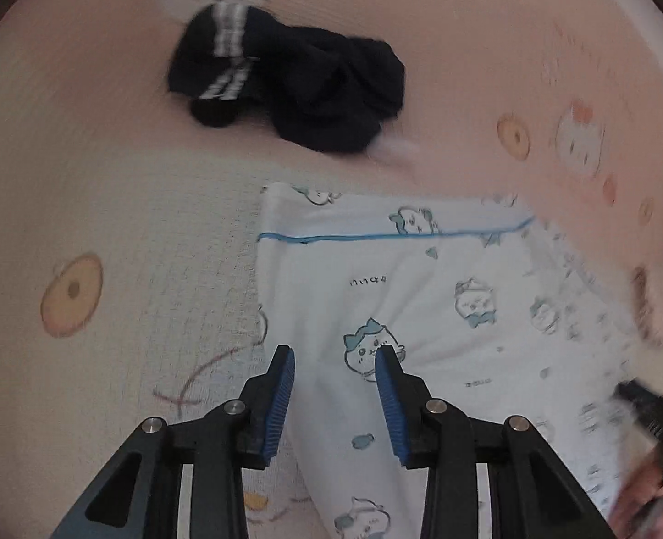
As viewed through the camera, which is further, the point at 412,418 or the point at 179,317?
the point at 179,317

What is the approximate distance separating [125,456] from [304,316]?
5.54 inches

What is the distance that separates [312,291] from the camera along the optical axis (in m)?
0.19

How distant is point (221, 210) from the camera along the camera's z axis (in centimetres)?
21.2

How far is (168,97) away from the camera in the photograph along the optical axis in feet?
0.79

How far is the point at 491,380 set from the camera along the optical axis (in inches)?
7.46

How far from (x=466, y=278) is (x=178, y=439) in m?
0.23

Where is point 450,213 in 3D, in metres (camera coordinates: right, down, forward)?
(0.116, -0.056, 0.256)

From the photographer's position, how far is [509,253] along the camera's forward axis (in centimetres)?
25.3

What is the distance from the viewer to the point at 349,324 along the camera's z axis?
0.621 ft

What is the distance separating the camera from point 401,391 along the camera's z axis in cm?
9.0

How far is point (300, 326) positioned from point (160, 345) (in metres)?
0.10

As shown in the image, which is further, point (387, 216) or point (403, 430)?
point (387, 216)

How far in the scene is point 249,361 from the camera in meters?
0.17

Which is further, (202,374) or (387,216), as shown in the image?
(387,216)

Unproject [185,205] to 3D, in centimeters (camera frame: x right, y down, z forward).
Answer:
(-12.2, -5.4, 20.8)

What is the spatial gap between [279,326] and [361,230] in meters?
0.10

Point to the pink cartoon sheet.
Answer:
(110, 206)
